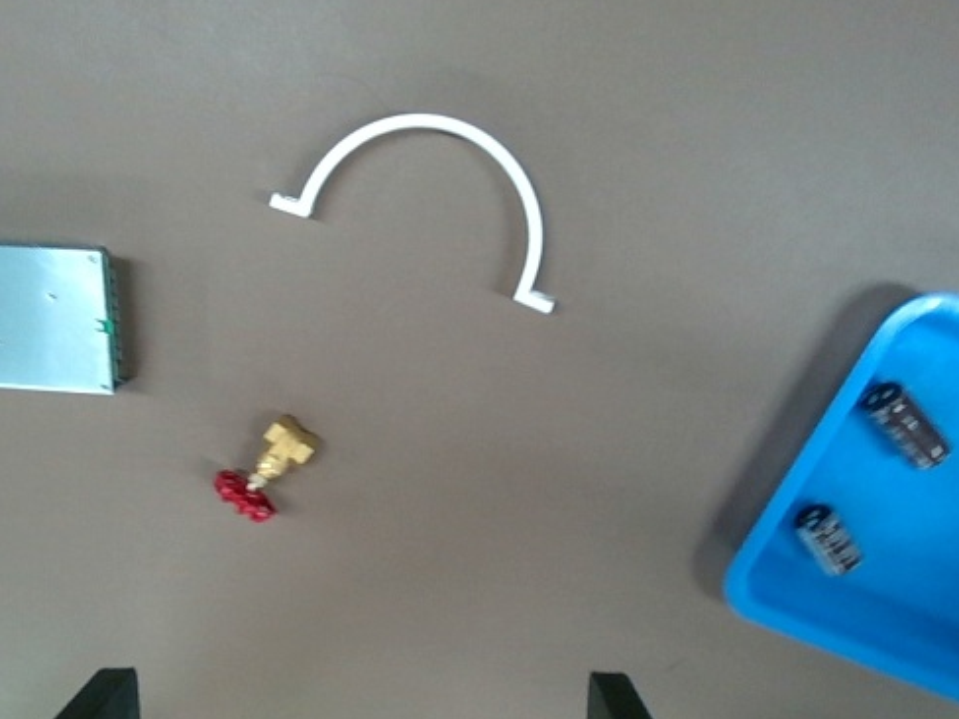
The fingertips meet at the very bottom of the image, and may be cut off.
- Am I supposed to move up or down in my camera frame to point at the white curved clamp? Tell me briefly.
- Up, toward the white curved clamp.
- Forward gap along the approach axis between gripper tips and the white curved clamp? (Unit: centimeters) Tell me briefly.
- Roughly 34.4 cm ahead of the tips.
